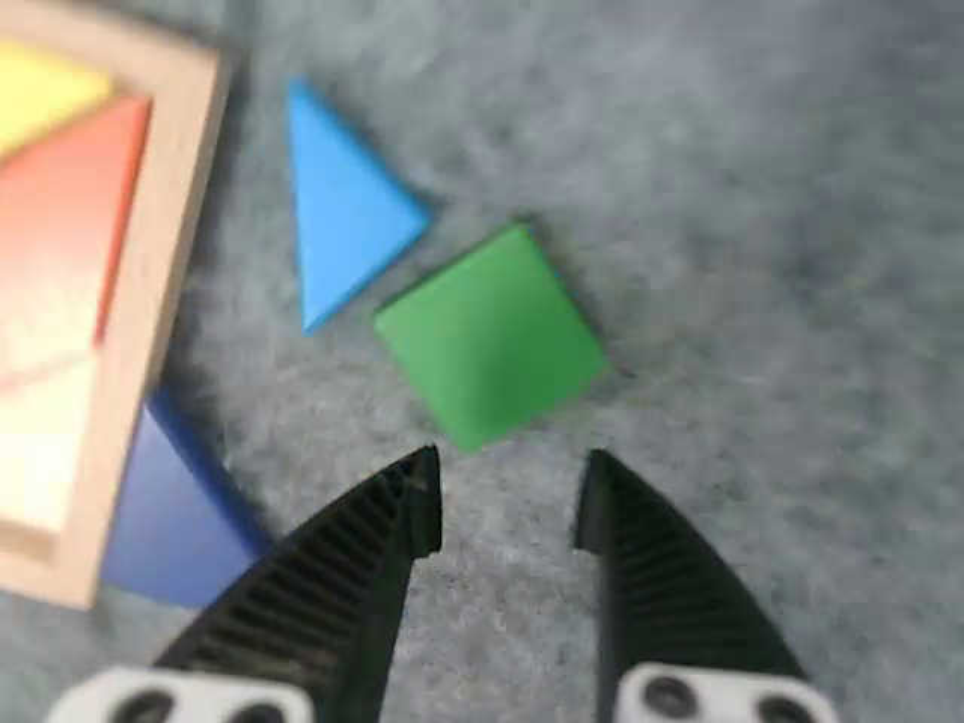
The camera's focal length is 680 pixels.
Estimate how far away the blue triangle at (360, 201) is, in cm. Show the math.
True size: about 2.3 cm
Edge pixels: (295, 206), (418, 198)
Size in pixels = sqrt((418 - 295)^2 + (206 - 198)^2) = 123 px
Depth = focal length * true size / size in pixels = 680 * 2.3 / 123 = 12.7 cm
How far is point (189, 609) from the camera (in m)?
0.164
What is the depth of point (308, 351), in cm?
14.6
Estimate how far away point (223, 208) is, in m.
0.136
